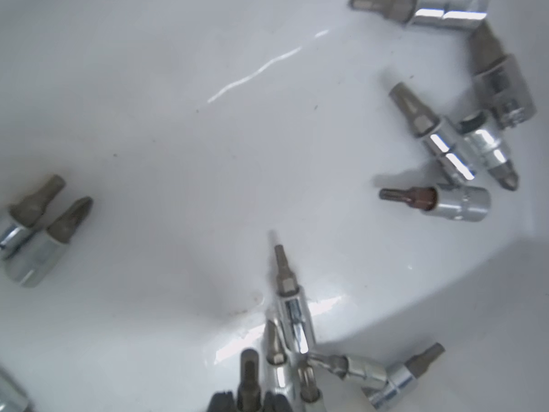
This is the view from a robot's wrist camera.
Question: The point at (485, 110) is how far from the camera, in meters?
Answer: about 0.113 m

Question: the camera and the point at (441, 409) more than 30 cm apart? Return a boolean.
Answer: false

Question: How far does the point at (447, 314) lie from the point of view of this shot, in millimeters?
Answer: about 133 mm

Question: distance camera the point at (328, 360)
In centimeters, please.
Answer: about 12.4 cm

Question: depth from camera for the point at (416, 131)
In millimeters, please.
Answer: about 110 mm

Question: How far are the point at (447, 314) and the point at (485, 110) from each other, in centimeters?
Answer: about 7.4 cm

